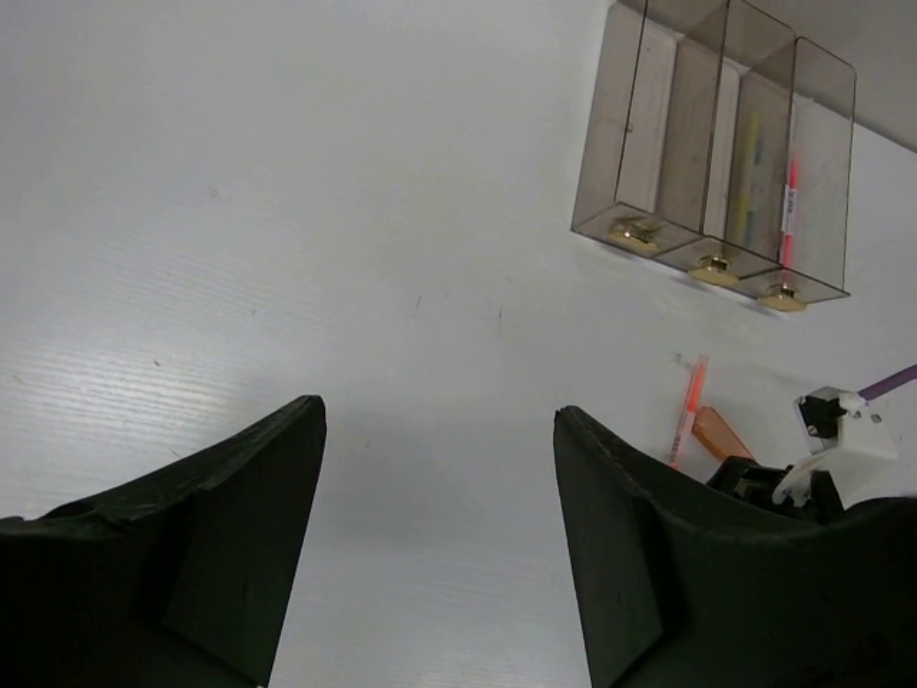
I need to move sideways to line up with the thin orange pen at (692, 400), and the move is 8 inches right.
